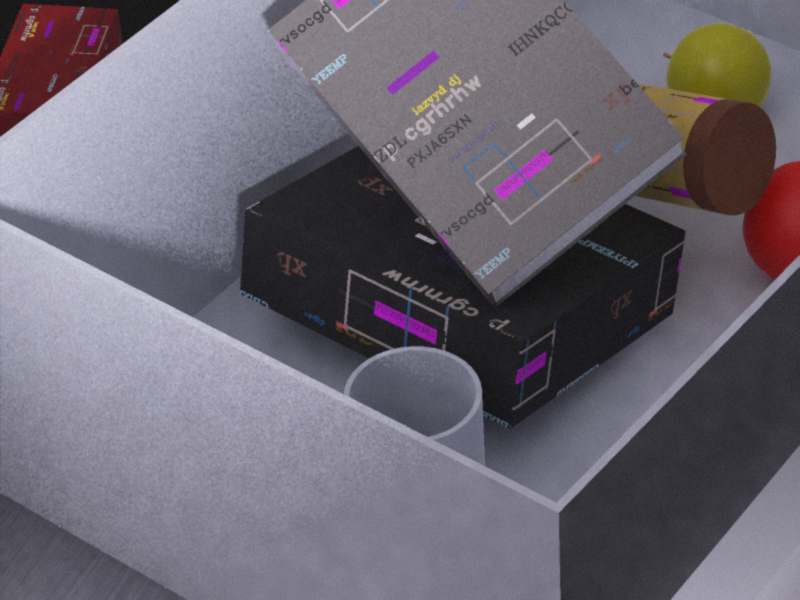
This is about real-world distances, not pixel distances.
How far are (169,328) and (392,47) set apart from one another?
266mm

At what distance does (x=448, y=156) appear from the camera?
1.634 m

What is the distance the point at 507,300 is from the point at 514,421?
6.7 centimetres

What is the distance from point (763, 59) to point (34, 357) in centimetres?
53.8

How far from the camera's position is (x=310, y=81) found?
165.8 centimetres

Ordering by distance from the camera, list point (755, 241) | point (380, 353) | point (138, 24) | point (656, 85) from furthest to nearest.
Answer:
point (138, 24) > point (656, 85) > point (755, 241) > point (380, 353)

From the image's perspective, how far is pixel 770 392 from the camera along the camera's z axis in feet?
4.910

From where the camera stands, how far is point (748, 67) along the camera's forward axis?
6.046 ft

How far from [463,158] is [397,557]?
0.894 feet

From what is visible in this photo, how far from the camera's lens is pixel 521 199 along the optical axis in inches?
63.88

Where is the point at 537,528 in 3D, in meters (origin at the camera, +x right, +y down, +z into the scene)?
(0.063, 0.105, 1.366)

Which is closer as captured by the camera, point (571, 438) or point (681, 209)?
point (571, 438)

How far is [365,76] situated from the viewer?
1.653m

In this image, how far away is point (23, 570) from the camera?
163.8cm

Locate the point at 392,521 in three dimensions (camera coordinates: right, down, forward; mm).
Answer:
(-4, 107, 1440)

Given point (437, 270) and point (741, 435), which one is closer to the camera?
point (741, 435)

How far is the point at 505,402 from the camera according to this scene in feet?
5.384
